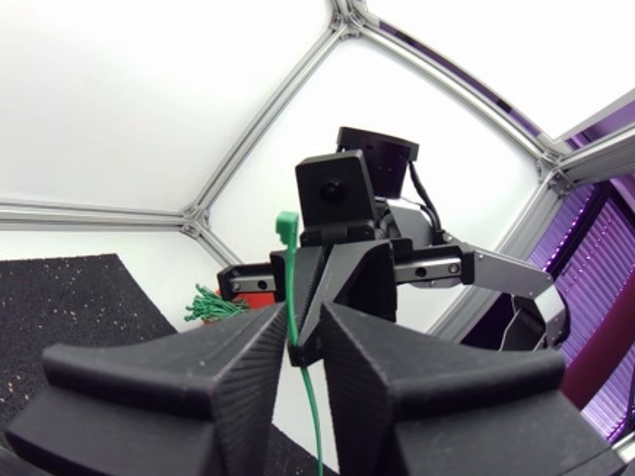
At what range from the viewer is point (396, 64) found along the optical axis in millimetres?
782

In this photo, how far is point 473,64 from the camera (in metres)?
0.638

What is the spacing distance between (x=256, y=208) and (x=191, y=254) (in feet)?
0.710

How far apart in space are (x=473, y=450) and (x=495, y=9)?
0.683 meters

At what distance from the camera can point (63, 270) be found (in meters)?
0.404

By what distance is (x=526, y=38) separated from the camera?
449 mm

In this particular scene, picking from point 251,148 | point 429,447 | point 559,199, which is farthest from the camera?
point 251,148

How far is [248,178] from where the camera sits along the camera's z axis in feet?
2.925

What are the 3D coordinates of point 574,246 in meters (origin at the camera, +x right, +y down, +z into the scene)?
(1.957, 0.090, 1.968)

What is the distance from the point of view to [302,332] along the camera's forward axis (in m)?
0.127

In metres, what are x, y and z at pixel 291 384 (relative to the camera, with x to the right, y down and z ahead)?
(-0.050, 0.297, 0.622)

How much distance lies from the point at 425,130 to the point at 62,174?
81.5cm

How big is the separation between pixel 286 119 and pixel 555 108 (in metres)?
0.681

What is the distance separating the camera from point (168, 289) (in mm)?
611

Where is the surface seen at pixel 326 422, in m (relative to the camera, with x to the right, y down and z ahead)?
(0.020, 0.361, 0.577)

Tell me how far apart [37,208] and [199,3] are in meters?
0.458

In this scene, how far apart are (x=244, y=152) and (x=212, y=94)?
0.226 meters

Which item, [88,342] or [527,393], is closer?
[527,393]

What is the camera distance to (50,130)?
0.382m

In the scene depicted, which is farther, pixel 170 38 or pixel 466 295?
pixel 466 295

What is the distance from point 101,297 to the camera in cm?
43.5

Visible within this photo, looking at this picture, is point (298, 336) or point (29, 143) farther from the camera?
point (29, 143)

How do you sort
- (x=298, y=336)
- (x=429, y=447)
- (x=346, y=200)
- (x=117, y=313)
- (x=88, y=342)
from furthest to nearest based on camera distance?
(x=117, y=313), (x=88, y=342), (x=346, y=200), (x=298, y=336), (x=429, y=447)
